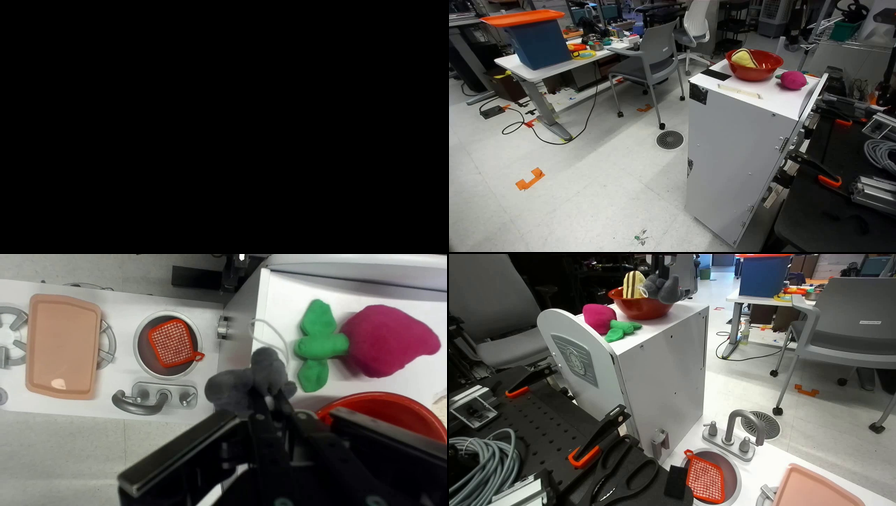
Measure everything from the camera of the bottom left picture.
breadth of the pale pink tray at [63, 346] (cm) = 16
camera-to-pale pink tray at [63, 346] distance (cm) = 57
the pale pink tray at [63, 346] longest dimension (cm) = 23
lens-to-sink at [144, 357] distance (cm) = 62
